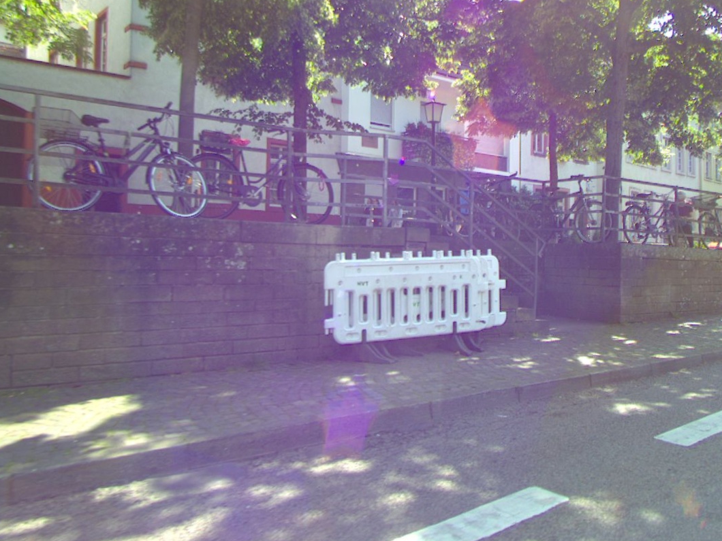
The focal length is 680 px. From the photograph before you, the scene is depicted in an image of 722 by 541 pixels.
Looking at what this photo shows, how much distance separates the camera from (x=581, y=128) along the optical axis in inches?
703

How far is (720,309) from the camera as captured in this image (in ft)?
38.2

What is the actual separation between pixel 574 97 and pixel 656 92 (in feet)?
10.3

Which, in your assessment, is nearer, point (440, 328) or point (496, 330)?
point (440, 328)

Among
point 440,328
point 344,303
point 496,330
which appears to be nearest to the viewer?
point 344,303

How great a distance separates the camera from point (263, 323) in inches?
272

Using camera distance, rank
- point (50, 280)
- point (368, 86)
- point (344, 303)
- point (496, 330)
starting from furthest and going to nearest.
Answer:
point (368, 86) → point (496, 330) → point (344, 303) → point (50, 280)

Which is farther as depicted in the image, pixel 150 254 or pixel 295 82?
pixel 295 82

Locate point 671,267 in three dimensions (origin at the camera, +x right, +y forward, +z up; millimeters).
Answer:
(5026, 10896, 63)

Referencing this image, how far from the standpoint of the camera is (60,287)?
5.82 metres

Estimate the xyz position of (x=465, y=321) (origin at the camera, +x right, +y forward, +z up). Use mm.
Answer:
(1191, 7714, -552)

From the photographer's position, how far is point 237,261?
6.71 m

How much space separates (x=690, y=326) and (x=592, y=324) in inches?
52.2

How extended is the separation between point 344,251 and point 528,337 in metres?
2.93

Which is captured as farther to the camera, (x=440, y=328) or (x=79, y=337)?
(x=440, y=328)

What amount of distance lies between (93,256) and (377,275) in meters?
2.78

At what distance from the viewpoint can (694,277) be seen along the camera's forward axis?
11.2m

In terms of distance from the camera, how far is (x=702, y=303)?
11340mm

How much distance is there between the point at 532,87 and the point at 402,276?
37.5 ft

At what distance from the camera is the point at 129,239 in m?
6.13

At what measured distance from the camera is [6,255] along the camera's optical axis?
18.3ft

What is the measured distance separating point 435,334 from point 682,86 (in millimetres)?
7846

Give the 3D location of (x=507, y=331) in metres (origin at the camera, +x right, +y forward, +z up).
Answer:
(1.89, 8.81, -0.75)
